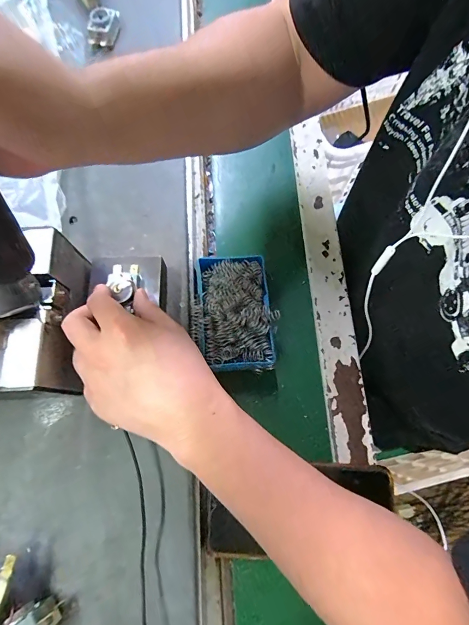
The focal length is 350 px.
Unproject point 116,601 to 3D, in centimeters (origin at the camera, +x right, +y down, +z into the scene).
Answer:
(-9.1, 22.3, 26.7)

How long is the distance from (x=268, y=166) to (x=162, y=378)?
316 mm

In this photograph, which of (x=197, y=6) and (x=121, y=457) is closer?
(x=121, y=457)

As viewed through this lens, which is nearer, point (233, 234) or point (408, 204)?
point (408, 204)

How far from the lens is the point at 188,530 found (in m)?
0.28

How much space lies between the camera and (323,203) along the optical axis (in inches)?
16.05

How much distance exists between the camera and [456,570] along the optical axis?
0.20 meters

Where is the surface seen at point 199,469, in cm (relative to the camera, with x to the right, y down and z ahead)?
(-2.3, 10.1, 22.2)

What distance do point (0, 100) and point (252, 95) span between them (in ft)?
0.61

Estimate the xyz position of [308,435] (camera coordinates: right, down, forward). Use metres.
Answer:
(0.072, 0.120, 0.336)

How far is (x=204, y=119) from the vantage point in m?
0.24

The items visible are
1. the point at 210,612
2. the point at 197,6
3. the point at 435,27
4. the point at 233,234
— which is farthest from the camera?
the point at 197,6

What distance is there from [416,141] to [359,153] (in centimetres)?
34.5

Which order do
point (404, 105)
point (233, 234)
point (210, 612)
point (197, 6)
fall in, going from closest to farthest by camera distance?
point (404, 105)
point (210, 612)
point (233, 234)
point (197, 6)

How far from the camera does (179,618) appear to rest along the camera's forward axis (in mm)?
263

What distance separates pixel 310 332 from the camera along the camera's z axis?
363 millimetres

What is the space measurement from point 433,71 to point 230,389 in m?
0.30

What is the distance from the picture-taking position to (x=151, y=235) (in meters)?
0.36

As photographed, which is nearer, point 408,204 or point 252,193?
point 408,204

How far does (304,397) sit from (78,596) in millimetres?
249

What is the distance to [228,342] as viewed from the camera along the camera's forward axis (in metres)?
0.33

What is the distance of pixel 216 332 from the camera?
32.6 centimetres
